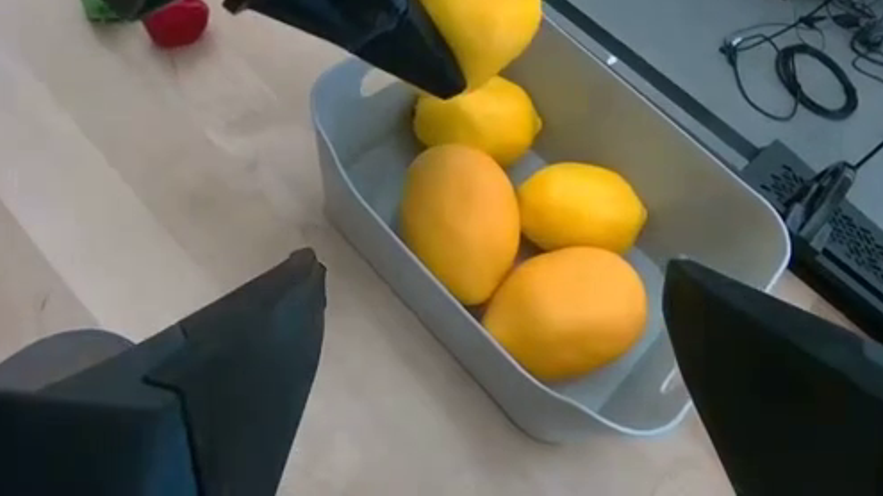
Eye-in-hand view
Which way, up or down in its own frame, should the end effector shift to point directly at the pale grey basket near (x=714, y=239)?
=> down
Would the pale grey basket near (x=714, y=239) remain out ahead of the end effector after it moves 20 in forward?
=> no
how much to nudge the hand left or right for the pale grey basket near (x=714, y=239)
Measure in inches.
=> right 4.6
